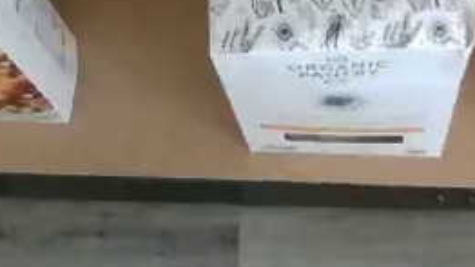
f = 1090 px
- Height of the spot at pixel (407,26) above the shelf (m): 0.184
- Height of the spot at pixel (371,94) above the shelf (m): 0.123
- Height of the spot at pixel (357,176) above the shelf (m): 0.000
